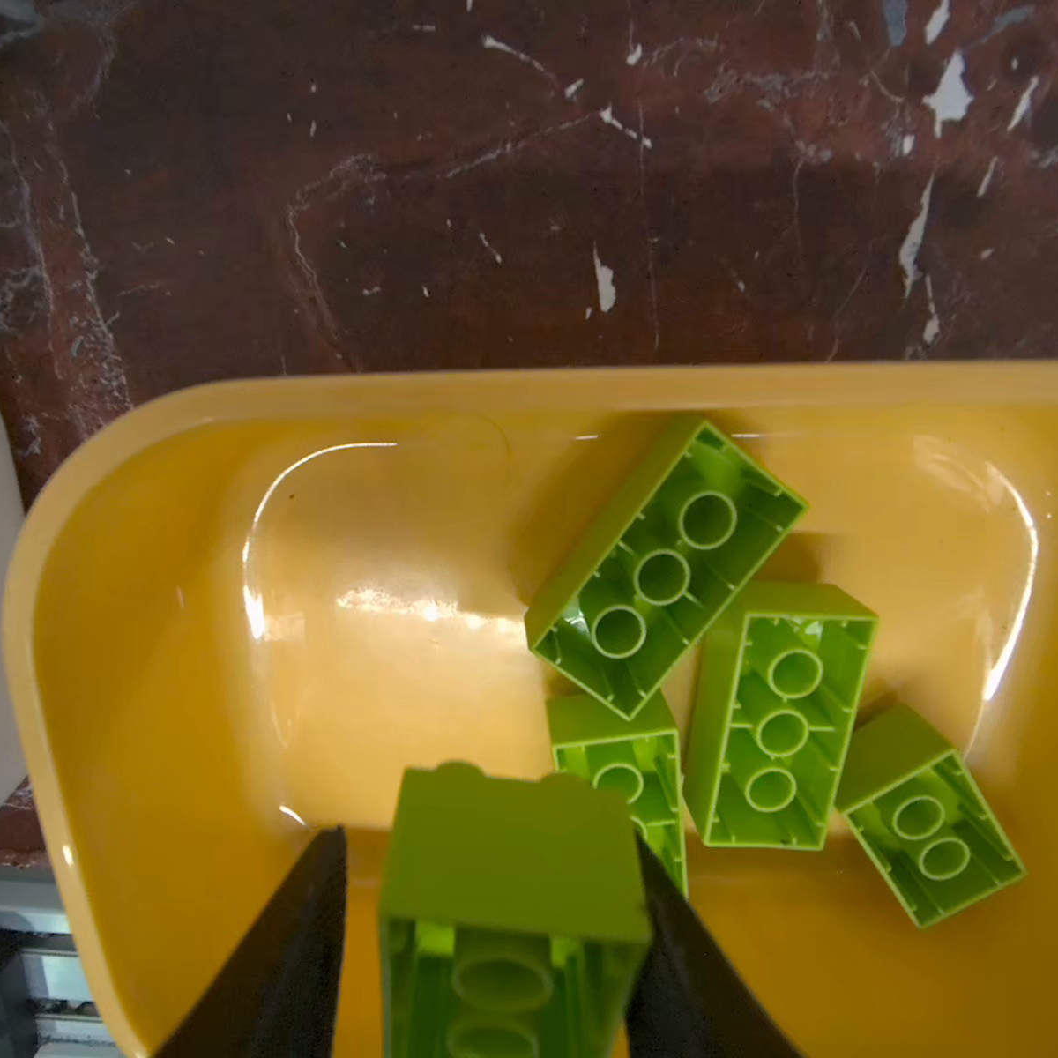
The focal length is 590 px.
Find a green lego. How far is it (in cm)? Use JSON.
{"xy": [515, 931], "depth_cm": 7.2}
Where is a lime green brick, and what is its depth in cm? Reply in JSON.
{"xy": [614, 751], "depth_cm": 15.2}
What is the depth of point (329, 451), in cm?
15.2
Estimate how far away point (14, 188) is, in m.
0.14
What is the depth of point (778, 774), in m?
0.15
